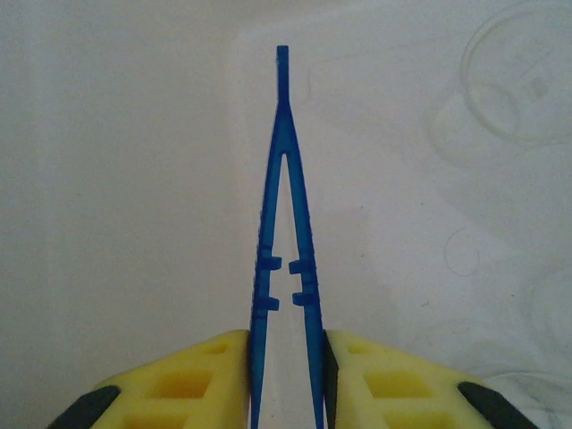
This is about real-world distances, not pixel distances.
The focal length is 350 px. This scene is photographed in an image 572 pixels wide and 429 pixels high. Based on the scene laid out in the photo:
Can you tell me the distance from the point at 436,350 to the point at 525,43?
156 millimetres

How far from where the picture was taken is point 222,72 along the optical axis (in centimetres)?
20.2

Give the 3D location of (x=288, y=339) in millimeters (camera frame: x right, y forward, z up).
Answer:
(3, 187, -66)

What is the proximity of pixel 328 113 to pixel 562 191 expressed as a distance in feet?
0.388

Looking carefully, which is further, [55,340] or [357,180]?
[55,340]

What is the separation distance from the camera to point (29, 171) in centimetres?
22.2

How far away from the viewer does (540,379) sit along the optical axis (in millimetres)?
160

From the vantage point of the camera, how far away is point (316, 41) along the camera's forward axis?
189 millimetres

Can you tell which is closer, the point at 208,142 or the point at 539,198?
the point at 539,198

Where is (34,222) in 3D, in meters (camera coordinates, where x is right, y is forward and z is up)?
(-0.156, 0.220, -0.005)

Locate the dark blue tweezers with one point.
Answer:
(301, 223)

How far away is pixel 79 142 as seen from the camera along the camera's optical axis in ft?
0.711

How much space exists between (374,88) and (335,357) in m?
0.150

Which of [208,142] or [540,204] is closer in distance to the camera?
[540,204]

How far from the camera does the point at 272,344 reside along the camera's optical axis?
0.618 ft

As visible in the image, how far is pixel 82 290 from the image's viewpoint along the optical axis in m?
0.212

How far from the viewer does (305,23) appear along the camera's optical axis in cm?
19.2

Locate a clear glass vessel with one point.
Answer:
[515, 86]

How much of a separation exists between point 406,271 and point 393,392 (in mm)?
113
